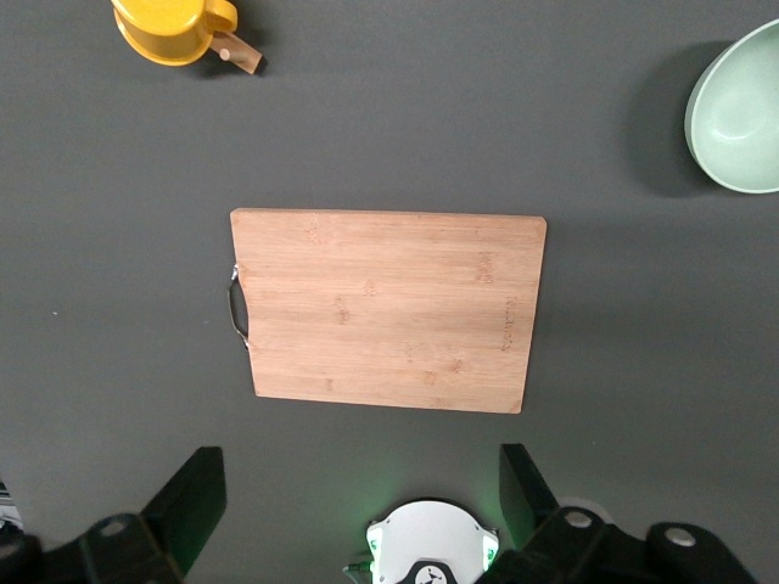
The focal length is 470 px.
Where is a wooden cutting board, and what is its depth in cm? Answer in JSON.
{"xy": [380, 309], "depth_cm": 52.9}
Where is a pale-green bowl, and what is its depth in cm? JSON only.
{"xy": [732, 118], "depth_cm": 42.2}
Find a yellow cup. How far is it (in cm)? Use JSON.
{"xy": [172, 31], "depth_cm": 35.7}
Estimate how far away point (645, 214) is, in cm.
47.2
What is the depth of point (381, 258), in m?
0.51
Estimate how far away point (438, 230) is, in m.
0.49
